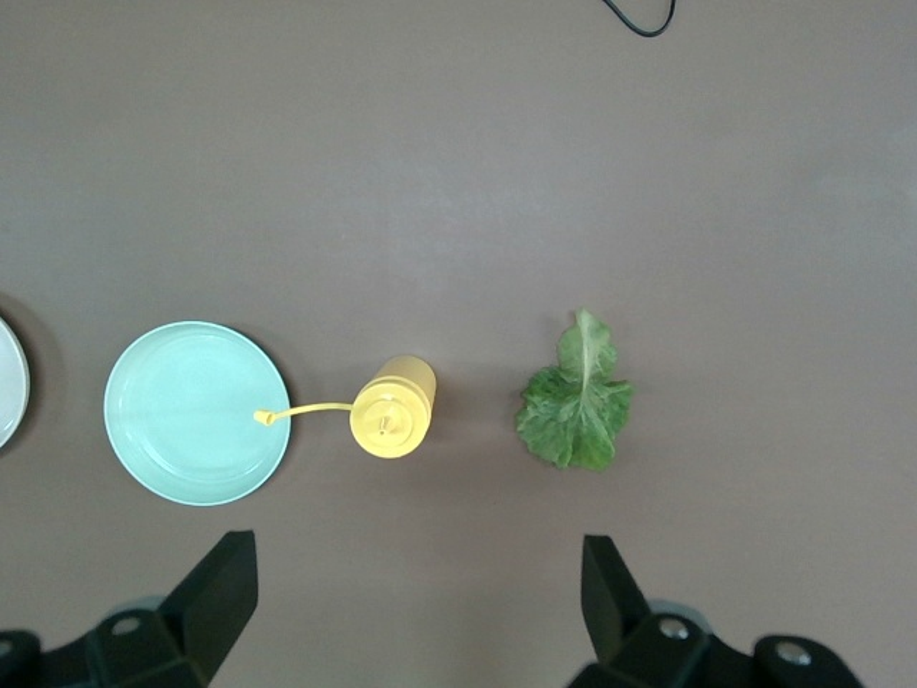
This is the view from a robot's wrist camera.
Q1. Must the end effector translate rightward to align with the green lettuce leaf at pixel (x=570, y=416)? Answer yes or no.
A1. Yes

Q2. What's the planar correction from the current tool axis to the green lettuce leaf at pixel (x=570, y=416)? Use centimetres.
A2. 13.0 centimetres right / 6.4 centimetres down

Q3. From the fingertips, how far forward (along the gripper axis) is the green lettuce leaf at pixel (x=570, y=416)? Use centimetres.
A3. About 41.9 centimetres

